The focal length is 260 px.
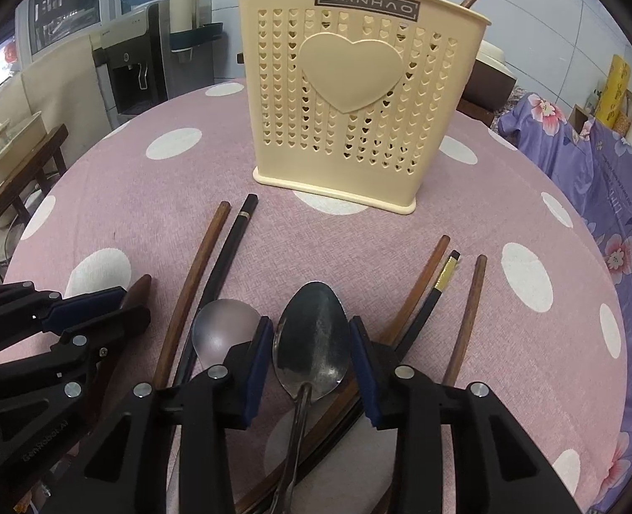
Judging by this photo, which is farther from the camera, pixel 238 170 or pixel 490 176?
pixel 490 176

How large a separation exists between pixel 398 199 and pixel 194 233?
0.489 feet

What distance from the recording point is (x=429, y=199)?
0.205 m

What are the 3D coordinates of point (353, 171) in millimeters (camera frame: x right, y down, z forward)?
(26, -60, 174)

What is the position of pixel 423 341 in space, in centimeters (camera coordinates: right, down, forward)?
(6.0, 4.7, 13.0)

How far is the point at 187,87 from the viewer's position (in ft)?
2.234

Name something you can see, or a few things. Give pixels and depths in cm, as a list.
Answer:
- dark spoon (311, 343): 10.7 cm
- yellow basket (352, 101): 13.0 cm

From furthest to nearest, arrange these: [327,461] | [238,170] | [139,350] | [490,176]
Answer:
[490,176]
[238,170]
[139,350]
[327,461]

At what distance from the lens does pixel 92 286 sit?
12.9cm

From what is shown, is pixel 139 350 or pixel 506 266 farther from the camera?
pixel 506 266

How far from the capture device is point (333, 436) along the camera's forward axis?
9.6cm

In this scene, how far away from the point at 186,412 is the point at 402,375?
6.9 centimetres

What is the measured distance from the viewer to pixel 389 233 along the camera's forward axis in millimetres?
176

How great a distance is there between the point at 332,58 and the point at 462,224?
0.529ft

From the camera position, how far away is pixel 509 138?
0.490 meters

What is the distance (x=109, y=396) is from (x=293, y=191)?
0.624 feet

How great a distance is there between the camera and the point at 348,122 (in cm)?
14.3

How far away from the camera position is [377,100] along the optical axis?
12.7 cm
